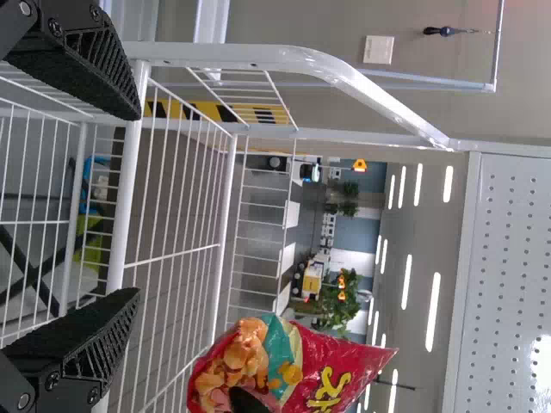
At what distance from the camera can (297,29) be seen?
1560mm

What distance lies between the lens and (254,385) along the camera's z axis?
0.336 meters

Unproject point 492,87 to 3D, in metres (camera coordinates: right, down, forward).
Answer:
(0.760, -0.405, 1.167)

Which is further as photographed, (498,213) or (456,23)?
(456,23)

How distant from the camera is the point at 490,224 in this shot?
45.5cm

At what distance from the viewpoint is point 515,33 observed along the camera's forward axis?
136.0 cm

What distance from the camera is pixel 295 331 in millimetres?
358

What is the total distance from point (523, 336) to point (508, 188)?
19.9 centimetres

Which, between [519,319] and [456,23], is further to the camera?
[456,23]

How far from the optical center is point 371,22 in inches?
58.37

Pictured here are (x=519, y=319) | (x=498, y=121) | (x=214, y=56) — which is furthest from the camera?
(x=498, y=121)

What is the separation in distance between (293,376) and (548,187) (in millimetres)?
410

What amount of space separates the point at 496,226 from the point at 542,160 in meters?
0.107

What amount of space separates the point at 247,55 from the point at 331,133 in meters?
0.259

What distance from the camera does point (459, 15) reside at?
1403 millimetres

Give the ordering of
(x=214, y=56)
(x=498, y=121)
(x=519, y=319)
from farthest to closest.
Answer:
(x=498, y=121)
(x=519, y=319)
(x=214, y=56)

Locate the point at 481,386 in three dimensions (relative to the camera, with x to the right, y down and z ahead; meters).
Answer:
(0.279, 0.248, 0.451)

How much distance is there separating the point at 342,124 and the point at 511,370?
47.43 inches

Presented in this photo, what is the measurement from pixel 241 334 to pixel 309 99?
1370 mm

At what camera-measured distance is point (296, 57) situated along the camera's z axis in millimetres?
258

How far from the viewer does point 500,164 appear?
1.496 feet

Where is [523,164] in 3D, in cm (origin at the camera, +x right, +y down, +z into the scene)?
(33.4, -5.2, 45.1)

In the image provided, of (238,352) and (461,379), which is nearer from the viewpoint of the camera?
(238,352)
